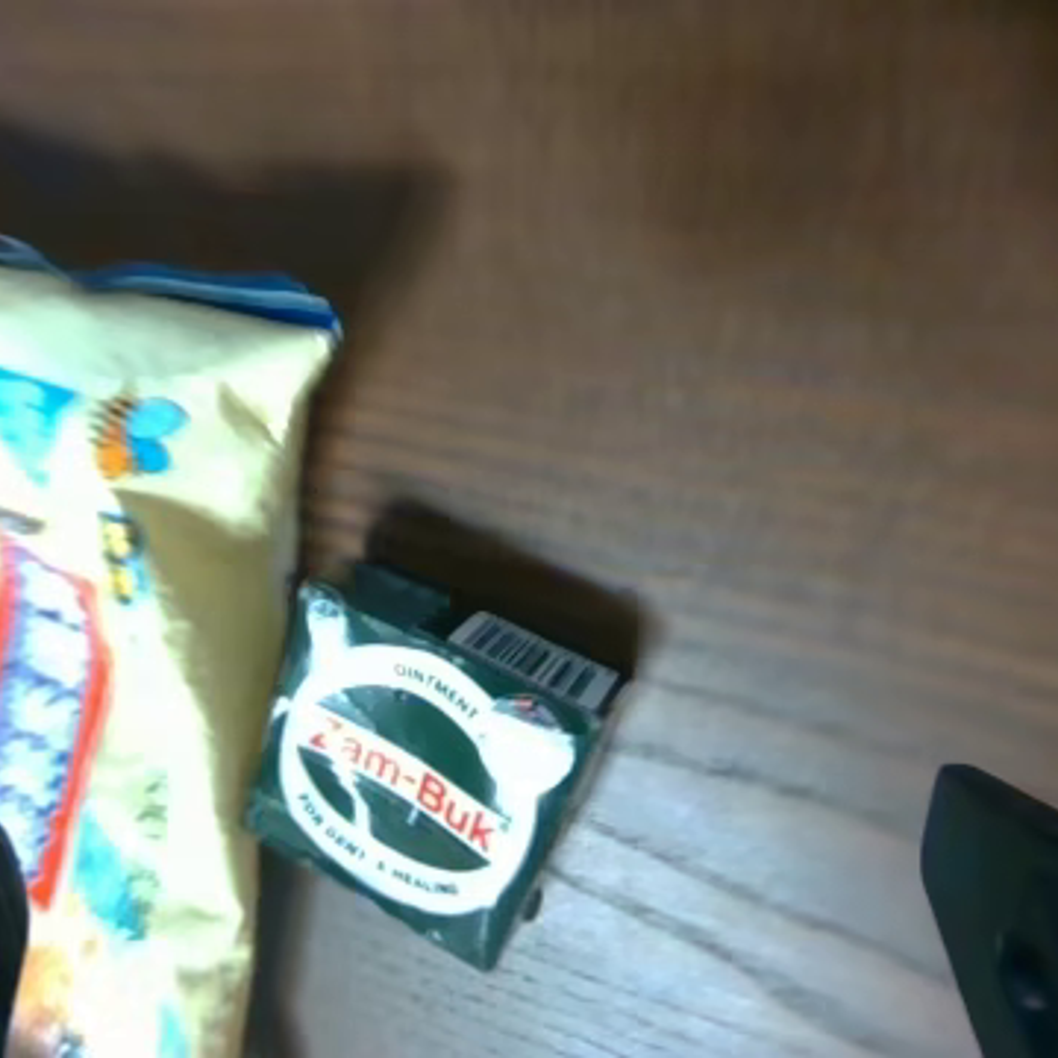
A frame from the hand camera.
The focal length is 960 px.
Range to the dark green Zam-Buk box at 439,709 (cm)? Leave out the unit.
18.0
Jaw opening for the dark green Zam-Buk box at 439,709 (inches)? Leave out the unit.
2.4
